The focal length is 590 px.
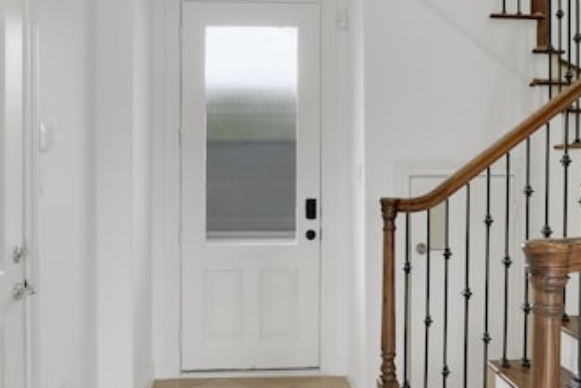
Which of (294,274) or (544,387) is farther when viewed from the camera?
(294,274)

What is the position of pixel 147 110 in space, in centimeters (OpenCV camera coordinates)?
(-85, -50, 348)

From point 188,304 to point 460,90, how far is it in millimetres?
2068

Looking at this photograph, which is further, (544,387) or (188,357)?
(188,357)

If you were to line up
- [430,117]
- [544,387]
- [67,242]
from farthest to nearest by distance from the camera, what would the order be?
[430,117]
[67,242]
[544,387]

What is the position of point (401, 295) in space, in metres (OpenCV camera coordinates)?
(0.60, 0.55, 3.20)

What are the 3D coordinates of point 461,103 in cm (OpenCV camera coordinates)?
(94, -50, 320)

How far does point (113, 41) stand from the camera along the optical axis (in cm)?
304

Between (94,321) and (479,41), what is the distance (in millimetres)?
2502

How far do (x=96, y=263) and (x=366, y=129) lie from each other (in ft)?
5.19

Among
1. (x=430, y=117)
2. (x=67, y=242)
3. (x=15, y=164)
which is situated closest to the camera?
(x=15, y=164)

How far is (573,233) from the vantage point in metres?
3.08

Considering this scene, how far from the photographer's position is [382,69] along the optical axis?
3.16m

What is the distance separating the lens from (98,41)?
3.02 meters

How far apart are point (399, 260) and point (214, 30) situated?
1788mm

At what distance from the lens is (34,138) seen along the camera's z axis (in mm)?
2233

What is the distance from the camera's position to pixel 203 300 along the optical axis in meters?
3.71

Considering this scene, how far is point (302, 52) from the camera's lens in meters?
3.63

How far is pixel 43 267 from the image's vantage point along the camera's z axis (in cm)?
239

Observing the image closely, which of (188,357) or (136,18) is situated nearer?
(136,18)

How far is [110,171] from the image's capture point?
3.09m

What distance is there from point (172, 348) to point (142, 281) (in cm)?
57

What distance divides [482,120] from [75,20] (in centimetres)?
215
